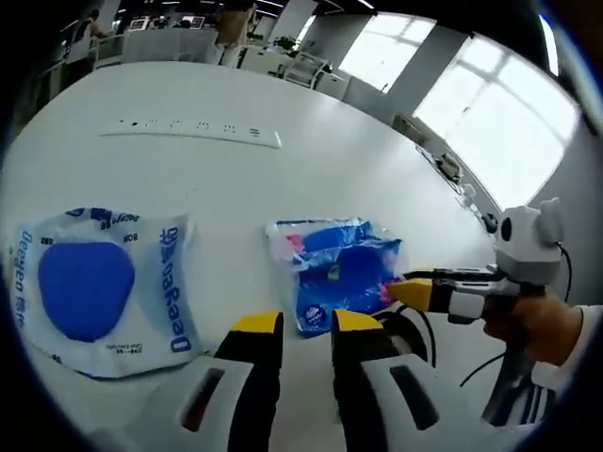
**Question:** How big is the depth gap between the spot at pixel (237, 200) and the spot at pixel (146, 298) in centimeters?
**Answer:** approximately 9.9 centimeters

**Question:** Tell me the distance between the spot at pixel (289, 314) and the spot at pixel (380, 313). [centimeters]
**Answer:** approximately 9.5 centimeters

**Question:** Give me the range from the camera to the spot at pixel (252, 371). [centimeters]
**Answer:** approximately 6.0 centimeters

